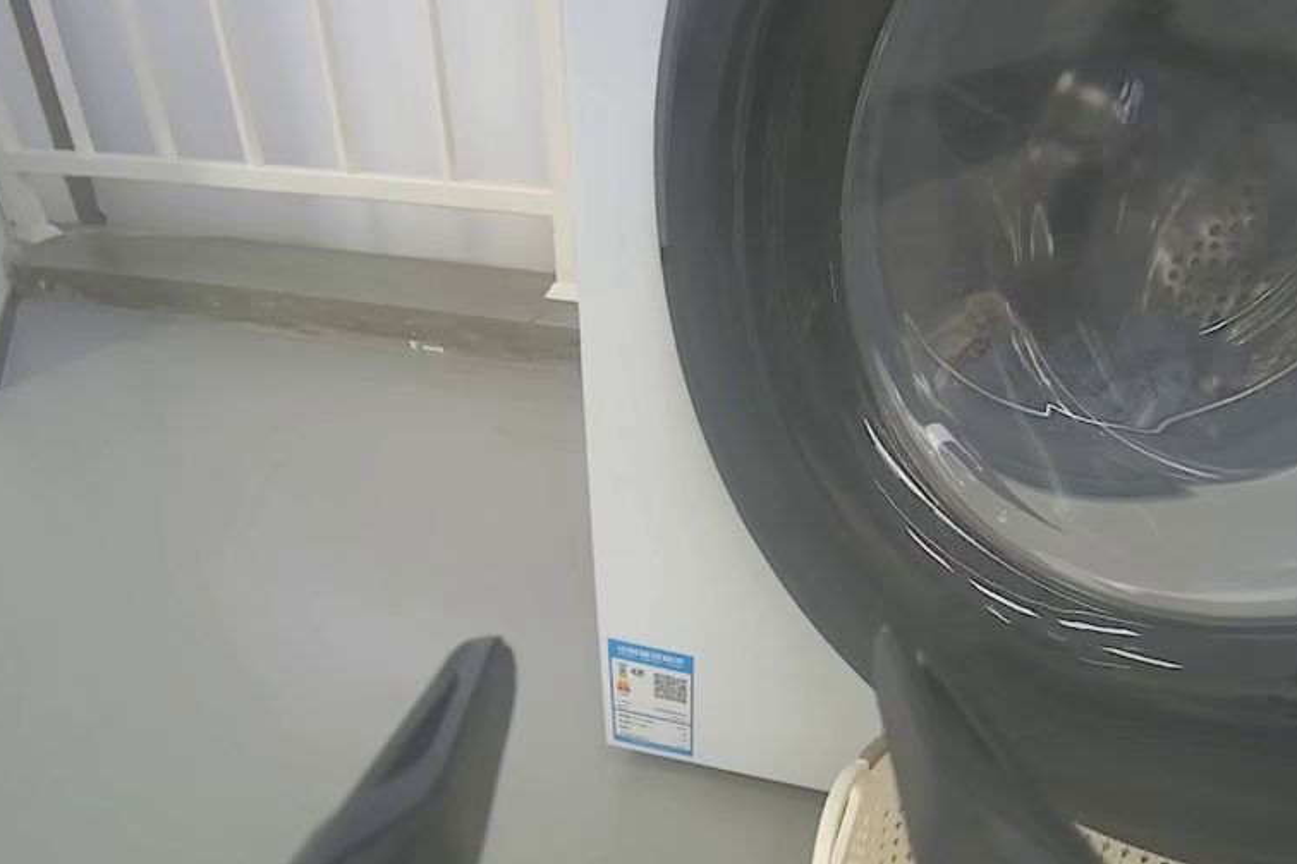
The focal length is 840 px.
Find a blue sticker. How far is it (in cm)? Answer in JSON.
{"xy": [650, 698], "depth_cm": 64.9}
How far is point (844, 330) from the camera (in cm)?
44.7
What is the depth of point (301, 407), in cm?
121.1
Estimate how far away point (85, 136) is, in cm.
142.4
